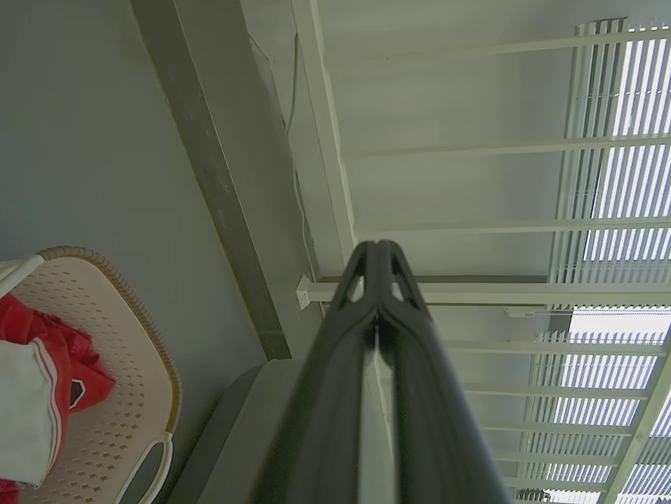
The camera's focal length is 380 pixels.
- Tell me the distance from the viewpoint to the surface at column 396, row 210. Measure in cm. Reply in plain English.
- The camera is separated from the surface at column 396, row 210 by 96.9 centimetres.
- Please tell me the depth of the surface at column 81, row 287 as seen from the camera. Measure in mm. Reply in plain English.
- The camera is separated from the surface at column 81, row 287 by 422 millimetres.
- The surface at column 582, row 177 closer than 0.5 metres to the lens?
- no
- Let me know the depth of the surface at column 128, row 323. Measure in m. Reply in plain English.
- Looking through the camera, the surface at column 128, row 323 is about 0.465 metres away.
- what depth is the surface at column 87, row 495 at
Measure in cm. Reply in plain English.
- From where the picture was taken, the surface at column 87, row 495 is about 43.2 centimetres away.
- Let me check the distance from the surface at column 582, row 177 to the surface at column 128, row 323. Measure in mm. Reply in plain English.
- The real-world distance between the surface at column 582, row 177 and the surface at column 128, row 323 is approximately 869 millimetres.
